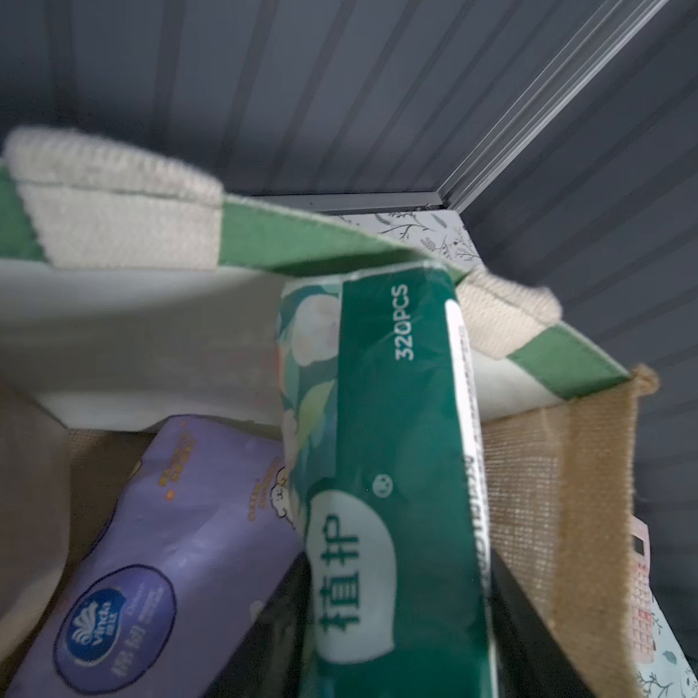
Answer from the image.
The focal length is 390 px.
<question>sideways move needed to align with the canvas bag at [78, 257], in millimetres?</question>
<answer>73 mm to the left</answer>
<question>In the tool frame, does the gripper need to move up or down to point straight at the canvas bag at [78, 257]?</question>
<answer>Up</answer>
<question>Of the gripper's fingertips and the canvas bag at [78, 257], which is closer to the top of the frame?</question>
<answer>The canvas bag at [78, 257]</answer>
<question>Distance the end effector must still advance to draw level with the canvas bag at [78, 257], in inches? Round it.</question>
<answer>1 in</answer>
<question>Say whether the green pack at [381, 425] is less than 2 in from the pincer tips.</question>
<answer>Yes</answer>
